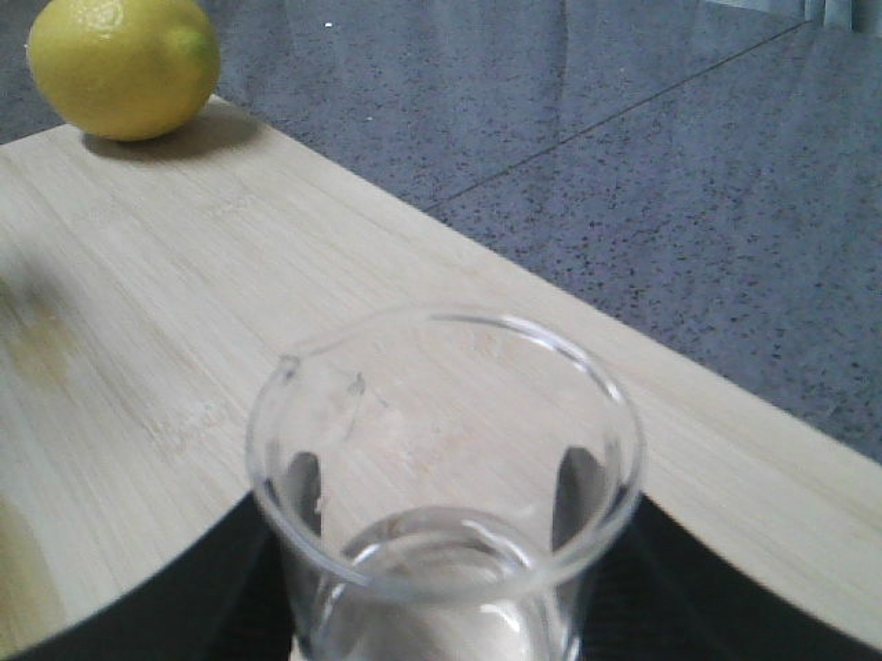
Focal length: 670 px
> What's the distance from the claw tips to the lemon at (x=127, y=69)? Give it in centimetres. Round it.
roughly 22 centimetres
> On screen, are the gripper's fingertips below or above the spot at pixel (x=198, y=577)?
above
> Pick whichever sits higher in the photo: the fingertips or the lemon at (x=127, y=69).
the lemon at (x=127, y=69)
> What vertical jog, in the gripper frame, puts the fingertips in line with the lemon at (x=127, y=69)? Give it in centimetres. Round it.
up: 7 centimetres
